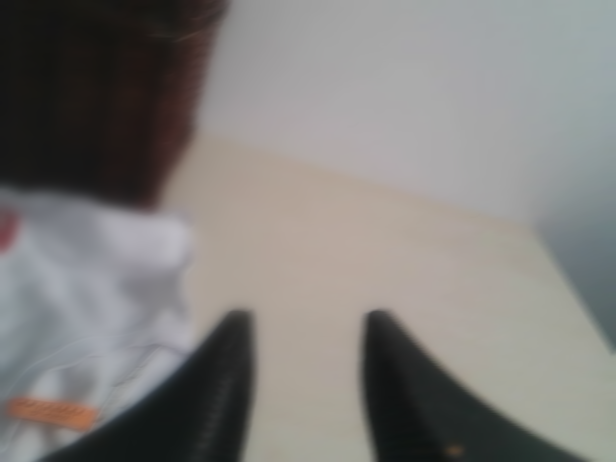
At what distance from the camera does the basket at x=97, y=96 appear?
407 millimetres
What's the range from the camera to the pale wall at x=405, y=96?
647 millimetres
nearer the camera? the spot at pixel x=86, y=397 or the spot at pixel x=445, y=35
the spot at pixel x=86, y=397
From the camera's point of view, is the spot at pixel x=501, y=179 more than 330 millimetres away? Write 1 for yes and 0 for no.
1
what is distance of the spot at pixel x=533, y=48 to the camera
599 millimetres
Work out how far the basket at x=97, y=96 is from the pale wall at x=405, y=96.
398 millimetres
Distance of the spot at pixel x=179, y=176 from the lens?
583 millimetres
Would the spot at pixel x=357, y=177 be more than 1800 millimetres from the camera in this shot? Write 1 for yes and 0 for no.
0
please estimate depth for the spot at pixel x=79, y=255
410 millimetres
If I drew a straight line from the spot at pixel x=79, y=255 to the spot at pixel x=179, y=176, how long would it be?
195 millimetres
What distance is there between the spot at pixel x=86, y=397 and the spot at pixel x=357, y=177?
496 millimetres
